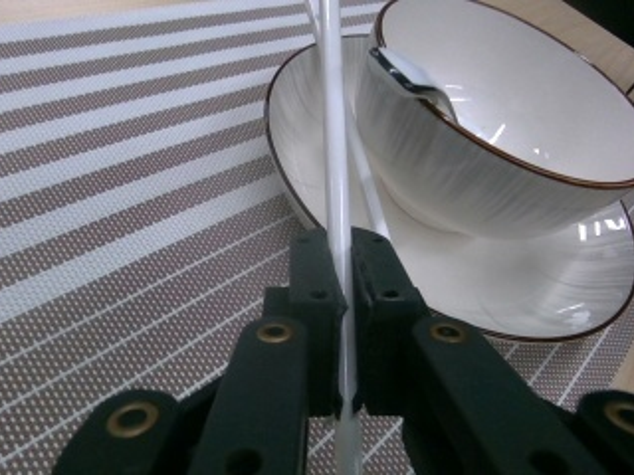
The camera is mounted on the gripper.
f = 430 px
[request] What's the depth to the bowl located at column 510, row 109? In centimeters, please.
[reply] Estimated at 21.0 centimeters.
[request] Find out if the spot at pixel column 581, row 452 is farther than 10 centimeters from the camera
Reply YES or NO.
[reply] NO
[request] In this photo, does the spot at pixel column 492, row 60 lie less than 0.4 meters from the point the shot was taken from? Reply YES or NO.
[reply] YES
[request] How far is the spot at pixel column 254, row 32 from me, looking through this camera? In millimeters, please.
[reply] The camera is 265 millimeters from the spot at pixel column 254, row 32.
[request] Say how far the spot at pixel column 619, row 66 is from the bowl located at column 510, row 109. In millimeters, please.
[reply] It comes to 318 millimeters.
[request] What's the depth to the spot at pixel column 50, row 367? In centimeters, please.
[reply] Maybe 12.5 centimeters.
